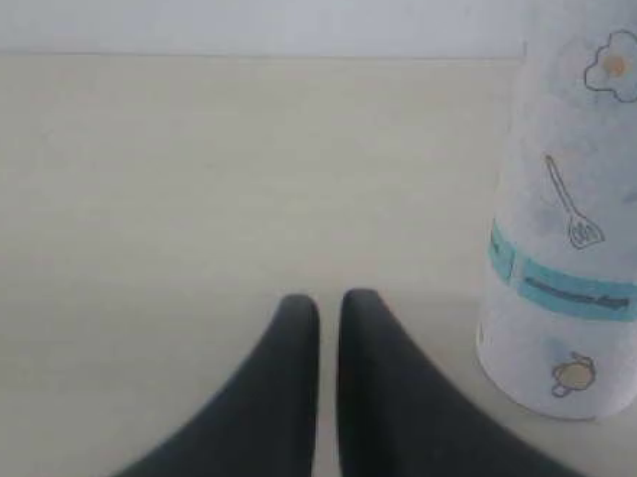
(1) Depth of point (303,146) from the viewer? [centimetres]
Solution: Approx. 53.3 centimetres.
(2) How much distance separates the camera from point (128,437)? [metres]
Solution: Approx. 0.323 metres.
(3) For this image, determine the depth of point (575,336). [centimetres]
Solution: Approx. 30.5 centimetres.
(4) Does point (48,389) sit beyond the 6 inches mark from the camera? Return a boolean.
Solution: True
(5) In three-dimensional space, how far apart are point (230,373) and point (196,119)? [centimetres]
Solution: Approx. 27.3 centimetres.
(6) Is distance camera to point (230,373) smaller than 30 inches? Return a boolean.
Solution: True
